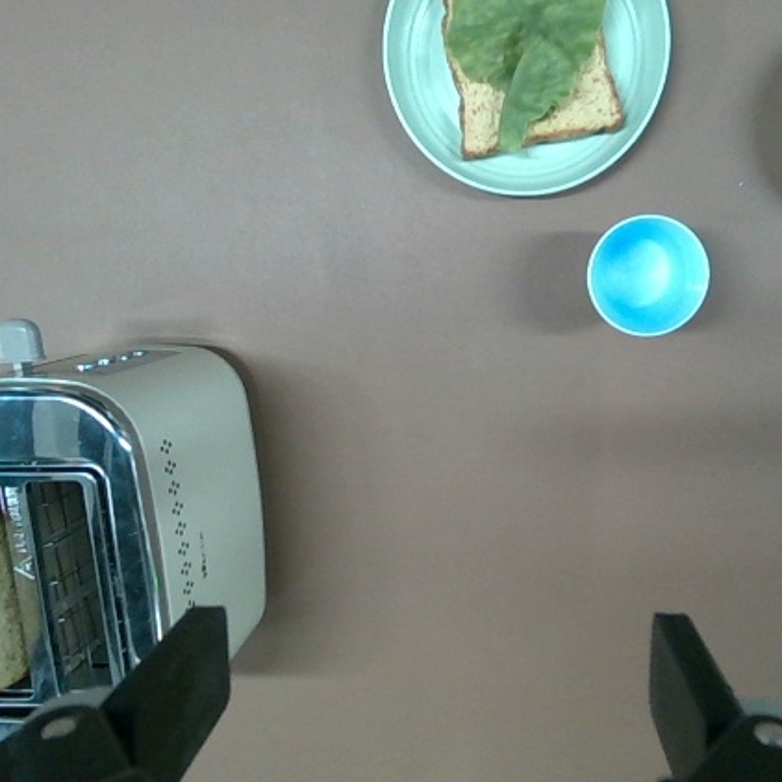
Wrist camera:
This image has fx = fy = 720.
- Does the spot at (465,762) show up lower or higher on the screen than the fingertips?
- lower
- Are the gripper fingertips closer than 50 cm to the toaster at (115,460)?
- yes
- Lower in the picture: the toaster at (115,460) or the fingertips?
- the fingertips
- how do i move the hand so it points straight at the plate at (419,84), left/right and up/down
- left 3.8 cm; up 24.3 cm
